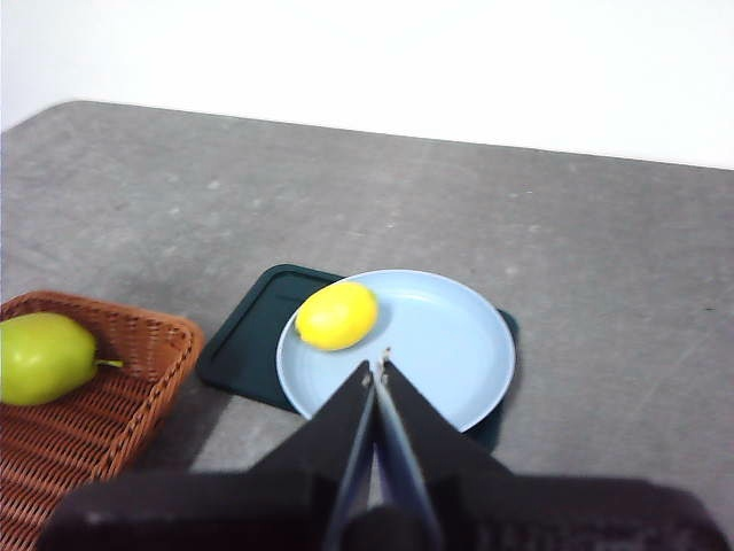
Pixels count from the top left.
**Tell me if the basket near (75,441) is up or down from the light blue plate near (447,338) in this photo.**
down

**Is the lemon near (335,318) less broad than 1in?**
No

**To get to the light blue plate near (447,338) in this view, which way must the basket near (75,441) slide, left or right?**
right

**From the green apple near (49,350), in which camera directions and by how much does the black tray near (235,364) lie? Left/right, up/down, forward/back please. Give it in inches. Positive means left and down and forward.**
[-4.9, 0.9, 2.6]

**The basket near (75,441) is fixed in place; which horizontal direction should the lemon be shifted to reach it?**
left

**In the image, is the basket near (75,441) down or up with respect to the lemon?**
down

